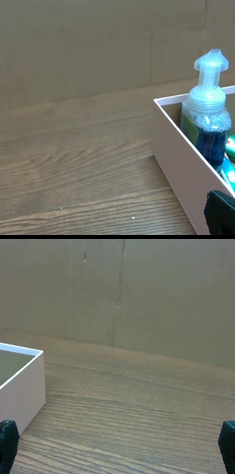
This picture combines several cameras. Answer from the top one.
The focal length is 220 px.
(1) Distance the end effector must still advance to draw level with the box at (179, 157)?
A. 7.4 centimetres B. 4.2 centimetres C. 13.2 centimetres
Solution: C
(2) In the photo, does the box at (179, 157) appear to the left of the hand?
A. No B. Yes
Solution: A
